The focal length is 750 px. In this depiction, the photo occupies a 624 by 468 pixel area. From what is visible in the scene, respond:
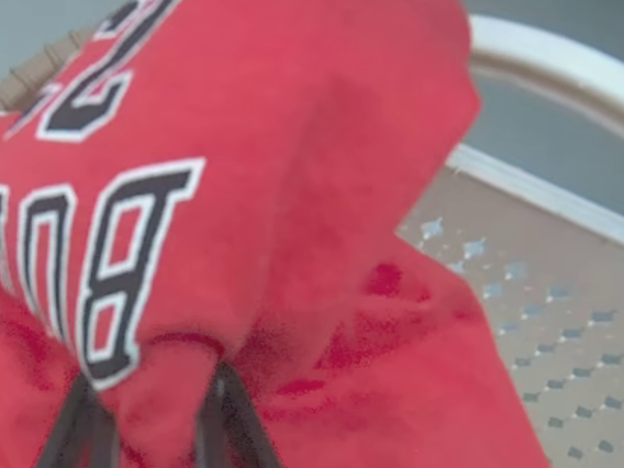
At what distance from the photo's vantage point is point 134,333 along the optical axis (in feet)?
0.268

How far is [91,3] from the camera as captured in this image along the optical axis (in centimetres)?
34.7

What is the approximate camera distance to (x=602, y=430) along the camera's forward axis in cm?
21.4

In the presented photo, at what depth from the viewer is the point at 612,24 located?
370mm

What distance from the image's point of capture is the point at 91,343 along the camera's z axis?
0.083 m

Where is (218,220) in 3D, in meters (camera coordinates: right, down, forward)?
(-0.011, -0.002, 0.086)

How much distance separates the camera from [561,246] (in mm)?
193

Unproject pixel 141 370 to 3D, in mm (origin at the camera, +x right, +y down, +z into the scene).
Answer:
(-19, 16, 82)

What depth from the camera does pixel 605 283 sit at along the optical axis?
0.193 m

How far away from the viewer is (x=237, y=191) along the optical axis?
8.7 cm

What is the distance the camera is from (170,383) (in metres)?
0.083

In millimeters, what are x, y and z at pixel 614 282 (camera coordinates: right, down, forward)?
(71, 12, 192)
